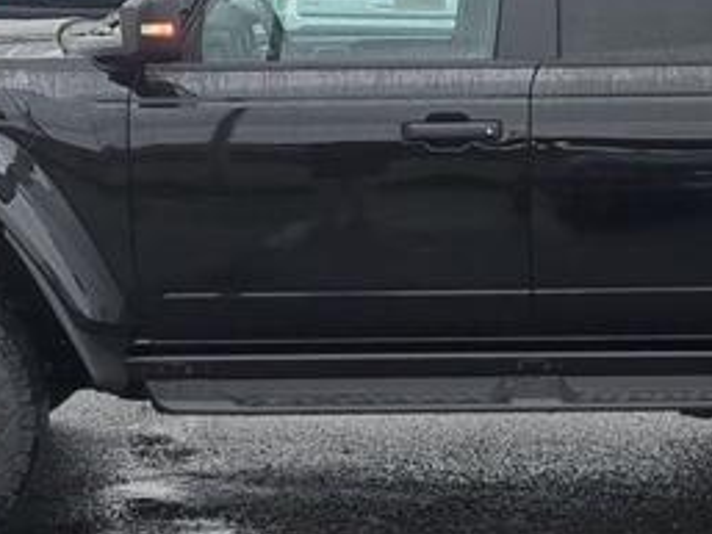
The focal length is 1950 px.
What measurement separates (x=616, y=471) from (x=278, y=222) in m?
1.80

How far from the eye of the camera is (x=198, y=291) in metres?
5.16

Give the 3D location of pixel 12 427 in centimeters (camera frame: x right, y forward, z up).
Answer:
(-89, 513, -42)

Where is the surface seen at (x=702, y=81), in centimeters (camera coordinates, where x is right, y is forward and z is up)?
(91, 510, 49)

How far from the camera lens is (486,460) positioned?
6.49m

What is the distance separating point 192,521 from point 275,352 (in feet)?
2.63

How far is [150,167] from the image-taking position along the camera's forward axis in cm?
510

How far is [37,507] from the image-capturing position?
5.95 meters

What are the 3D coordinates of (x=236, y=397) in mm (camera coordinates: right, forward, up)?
(-316, 5225, -346)

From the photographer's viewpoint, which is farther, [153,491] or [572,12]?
[153,491]

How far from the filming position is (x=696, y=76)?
5.11m

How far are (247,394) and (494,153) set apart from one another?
92 cm

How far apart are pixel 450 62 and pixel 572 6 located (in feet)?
1.17

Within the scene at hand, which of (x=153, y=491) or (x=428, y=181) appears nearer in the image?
(x=428, y=181)

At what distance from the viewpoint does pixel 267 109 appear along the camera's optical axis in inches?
201

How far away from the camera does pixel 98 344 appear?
518 cm

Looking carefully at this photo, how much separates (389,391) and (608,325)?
611 millimetres

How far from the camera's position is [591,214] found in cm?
511

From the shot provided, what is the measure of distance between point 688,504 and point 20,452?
209 cm

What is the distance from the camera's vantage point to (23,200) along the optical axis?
507cm

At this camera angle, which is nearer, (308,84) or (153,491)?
(308,84)
